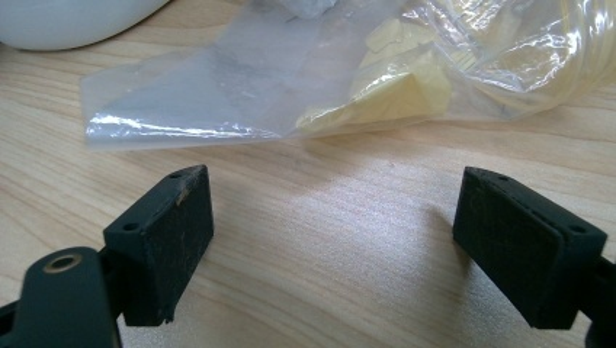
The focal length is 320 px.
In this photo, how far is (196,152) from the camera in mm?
115

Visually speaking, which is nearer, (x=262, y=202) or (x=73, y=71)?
(x=262, y=202)

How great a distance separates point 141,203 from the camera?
0.067 metres

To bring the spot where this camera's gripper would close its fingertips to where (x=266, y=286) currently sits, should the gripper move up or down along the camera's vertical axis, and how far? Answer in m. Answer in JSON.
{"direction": "down", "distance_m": 0.027}

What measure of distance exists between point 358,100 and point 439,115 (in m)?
0.031

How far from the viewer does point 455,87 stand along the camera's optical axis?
10.7cm

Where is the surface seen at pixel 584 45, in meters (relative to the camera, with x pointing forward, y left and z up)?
(0.099, -0.087, 0.040)

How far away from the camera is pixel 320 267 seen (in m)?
0.096

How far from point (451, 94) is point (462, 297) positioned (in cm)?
6.5

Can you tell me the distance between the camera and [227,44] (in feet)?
0.462

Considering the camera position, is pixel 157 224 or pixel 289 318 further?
pixel 289 318

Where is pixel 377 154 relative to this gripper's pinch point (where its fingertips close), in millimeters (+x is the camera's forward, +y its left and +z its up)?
(3, -16, 14)

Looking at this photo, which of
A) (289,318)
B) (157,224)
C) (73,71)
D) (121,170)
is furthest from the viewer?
(73,71)

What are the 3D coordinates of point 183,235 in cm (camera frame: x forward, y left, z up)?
(7.3, 2.8, -1.4)

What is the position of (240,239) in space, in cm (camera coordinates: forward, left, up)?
(10.0, 2.1, -2.1)

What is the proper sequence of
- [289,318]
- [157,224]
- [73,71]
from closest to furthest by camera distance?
1. [157,224]
2. [289,318]
3. [73,71]

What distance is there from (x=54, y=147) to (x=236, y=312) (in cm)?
9.3

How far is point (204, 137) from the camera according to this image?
0.359 ft

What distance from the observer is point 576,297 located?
61 millimetres

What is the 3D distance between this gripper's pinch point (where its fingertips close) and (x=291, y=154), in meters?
0.020

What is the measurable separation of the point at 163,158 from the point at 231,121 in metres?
0.028

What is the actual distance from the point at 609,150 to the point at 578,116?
16mm

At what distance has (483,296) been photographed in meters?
0.092

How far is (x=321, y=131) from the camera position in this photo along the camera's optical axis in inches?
4.28

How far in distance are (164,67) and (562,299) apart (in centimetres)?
15.1

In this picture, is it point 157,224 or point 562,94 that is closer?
point 157,224

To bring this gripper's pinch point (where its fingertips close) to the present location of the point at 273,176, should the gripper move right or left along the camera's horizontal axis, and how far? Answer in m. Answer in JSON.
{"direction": "left", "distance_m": 0.021}
